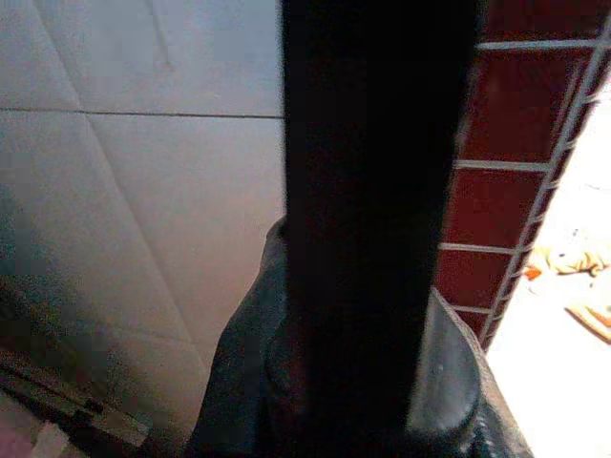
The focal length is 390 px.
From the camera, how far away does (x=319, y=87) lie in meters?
0.05

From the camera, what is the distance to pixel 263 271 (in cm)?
8.0

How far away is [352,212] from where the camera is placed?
4.9 centimetres

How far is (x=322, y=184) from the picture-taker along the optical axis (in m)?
0.05

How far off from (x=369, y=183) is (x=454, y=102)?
0.01 m

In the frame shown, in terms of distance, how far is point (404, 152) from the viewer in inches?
1.86

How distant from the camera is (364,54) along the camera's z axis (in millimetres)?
44

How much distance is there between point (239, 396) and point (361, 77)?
0.05 meters

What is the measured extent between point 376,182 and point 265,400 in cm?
3.5

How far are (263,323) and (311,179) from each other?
28 mm

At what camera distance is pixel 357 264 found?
0.05 meters

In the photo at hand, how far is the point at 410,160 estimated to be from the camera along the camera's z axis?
0.157 ft

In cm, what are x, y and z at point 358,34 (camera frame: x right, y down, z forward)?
(0.6, -2.1, 4.4)

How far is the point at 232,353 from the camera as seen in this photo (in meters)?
0.06

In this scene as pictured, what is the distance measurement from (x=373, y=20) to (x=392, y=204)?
0.83 inches

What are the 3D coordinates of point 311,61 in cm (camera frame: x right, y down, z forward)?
(0.0, -1.9, 4.6)

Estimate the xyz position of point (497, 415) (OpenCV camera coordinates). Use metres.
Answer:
(0.029, 0.029, 0.061)

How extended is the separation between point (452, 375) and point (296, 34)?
5.4cm
